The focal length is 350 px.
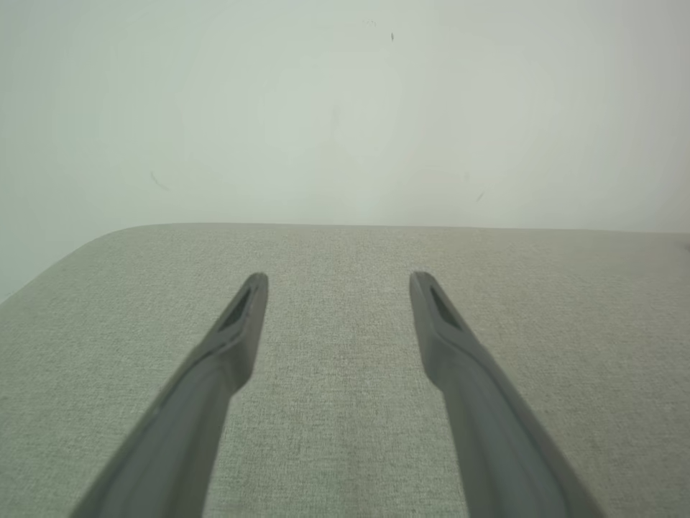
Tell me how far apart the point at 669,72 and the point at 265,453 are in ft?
2.652

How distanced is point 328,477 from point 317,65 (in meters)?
0.561

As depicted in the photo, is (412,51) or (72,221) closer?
(412,51)

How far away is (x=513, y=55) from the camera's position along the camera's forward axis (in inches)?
21.74

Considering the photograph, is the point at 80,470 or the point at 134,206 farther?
the point at 134,206

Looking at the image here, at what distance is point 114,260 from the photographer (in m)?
0.384

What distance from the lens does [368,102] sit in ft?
1.883

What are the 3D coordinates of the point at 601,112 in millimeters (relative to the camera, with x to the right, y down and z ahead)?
(435, -249, 591)

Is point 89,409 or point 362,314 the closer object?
point 89,409

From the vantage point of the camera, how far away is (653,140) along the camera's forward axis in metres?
0.611

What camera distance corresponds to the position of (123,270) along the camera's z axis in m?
0.361

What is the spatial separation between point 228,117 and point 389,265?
39.6 centimetres

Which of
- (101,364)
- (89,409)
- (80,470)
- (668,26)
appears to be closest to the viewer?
(80,470)

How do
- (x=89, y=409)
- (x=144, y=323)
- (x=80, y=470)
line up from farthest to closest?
1. (x=144, y=323)
2. (x=89, y=409)
3. (x=80, y=470)

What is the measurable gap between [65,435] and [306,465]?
0.495ft

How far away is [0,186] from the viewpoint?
1.971 feet

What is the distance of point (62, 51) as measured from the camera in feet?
1.703

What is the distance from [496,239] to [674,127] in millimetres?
461

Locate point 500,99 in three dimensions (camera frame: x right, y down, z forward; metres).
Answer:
(0.256, -0.262, 0.579)

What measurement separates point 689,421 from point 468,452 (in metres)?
0.262

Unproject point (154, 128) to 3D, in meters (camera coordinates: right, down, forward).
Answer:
(-0.320, -0.221, 0.574)

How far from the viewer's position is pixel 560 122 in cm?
59.7

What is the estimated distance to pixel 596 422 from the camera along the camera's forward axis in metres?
0.216
